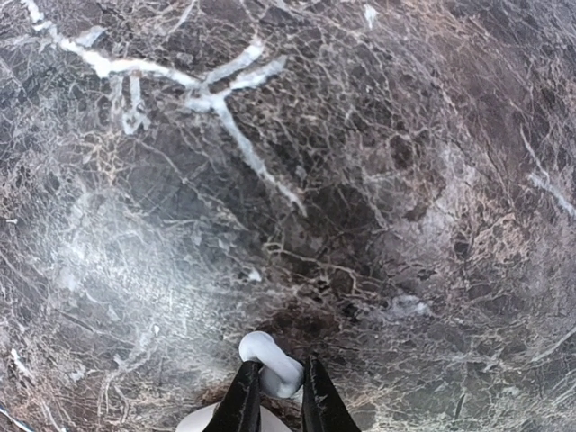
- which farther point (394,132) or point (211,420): point (394,132)
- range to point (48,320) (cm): 11
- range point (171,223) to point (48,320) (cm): 8
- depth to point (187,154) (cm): 9
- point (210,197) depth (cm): 10
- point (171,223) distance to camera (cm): 10
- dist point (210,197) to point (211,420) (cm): 7
